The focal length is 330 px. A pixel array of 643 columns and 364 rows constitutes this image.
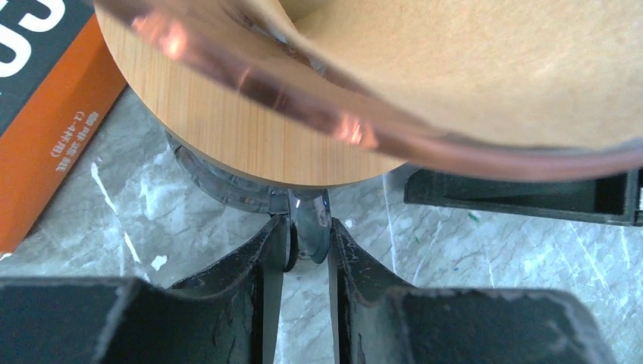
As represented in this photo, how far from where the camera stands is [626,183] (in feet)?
0.40

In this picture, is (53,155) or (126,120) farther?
(126,120)

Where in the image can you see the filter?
(470, 68)

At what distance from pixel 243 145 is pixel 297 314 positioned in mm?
136

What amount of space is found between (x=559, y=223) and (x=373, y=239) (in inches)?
6.42

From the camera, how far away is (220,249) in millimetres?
185

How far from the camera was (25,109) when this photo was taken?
0.404 ft

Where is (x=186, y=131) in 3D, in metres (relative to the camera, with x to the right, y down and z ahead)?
(-0.036, -0.014, 0.087)

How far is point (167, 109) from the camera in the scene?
86mm

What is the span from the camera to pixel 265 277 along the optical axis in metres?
0.09

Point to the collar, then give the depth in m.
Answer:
(251, 133), 0.089 m

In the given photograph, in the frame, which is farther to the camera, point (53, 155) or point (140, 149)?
point (140, 149)

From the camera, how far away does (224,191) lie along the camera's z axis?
18.1 centimetres

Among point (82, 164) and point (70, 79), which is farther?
point (82, 164)

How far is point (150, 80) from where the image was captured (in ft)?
0.28

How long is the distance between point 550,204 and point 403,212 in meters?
0.10

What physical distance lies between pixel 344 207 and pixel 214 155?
130 millimetres

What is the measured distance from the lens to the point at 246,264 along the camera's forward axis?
88 mm

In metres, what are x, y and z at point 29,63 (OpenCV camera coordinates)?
(-0.112, -0.046, 0.124)
